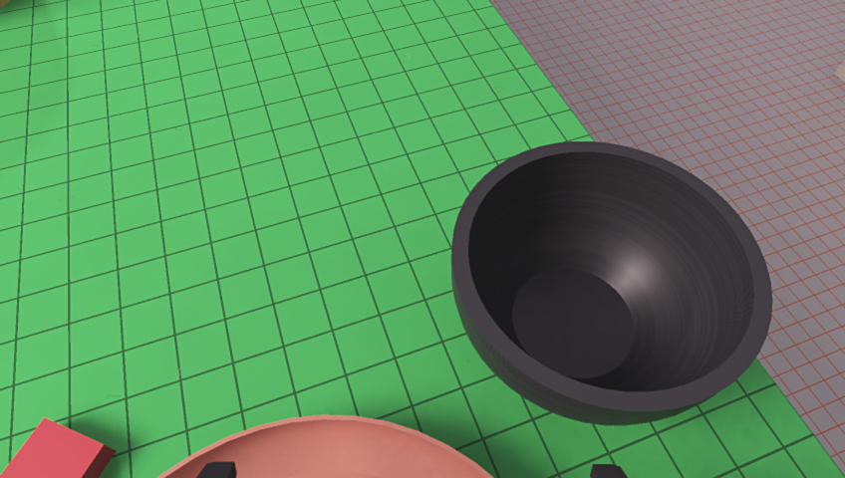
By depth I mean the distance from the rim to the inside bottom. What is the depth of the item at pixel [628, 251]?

1.6 in.

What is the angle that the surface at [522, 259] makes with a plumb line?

46 degrees.

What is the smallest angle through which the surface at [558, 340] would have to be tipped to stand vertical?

90 degrees.

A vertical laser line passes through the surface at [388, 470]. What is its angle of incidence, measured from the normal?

28 degrees.

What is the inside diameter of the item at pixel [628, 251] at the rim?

2.9 in.

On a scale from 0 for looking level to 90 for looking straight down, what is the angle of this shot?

56 degrees.

